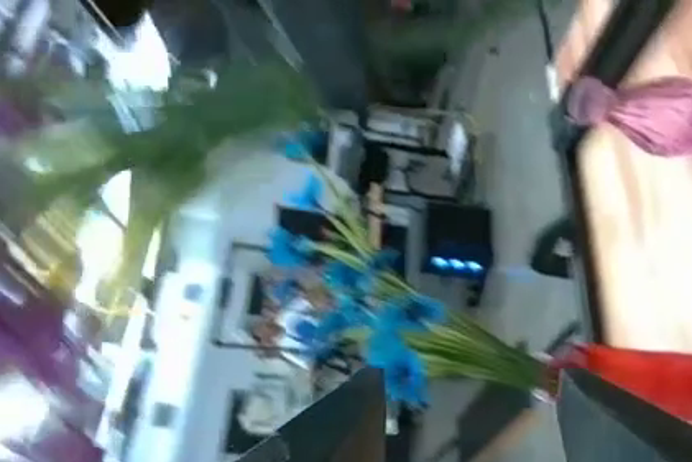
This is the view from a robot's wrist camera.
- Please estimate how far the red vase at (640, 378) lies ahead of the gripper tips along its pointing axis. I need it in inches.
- About 9.2 in.
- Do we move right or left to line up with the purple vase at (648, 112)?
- Right.
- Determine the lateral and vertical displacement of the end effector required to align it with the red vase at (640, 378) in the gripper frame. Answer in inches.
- Right 5.5 in; down 4.8 in.
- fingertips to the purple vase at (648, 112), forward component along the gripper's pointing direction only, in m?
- About 0.334 m.
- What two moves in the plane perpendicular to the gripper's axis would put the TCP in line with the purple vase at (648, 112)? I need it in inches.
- Right 6.3 in; up 2.1 in.
